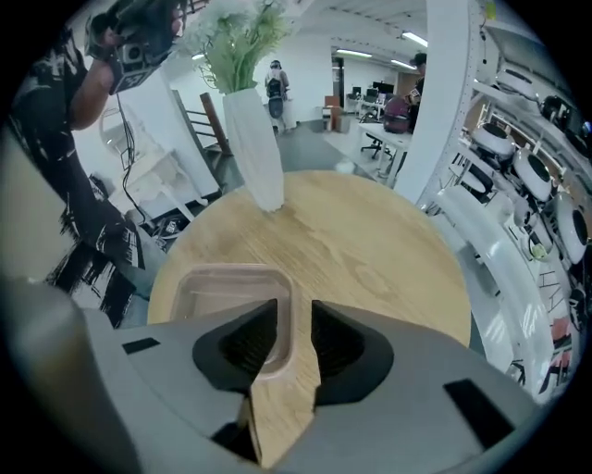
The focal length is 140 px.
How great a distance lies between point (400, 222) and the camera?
21.7 cm

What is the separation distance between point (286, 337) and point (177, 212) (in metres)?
1.81

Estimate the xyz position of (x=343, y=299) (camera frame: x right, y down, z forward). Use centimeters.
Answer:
(6.0, 8.2, 16.3)

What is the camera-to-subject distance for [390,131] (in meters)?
1.18

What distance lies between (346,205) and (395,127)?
169.6 centimetres

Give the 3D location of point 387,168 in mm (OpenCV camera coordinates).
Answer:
(1463, -1078, 1888)

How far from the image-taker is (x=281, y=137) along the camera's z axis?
2.65 meters

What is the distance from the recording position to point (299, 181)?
0.32 meters

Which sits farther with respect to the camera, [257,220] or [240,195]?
[240,195]

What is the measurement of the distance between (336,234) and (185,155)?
1.64 m

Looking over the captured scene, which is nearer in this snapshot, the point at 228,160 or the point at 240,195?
the point at 240,195

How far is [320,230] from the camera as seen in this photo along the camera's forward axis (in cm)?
23.0

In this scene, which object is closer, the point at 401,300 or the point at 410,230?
the point at 401,300

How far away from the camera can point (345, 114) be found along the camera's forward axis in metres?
4.74

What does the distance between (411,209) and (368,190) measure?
97 mm

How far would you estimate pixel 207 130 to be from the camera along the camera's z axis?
214.6 centimetres

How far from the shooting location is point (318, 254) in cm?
20.6
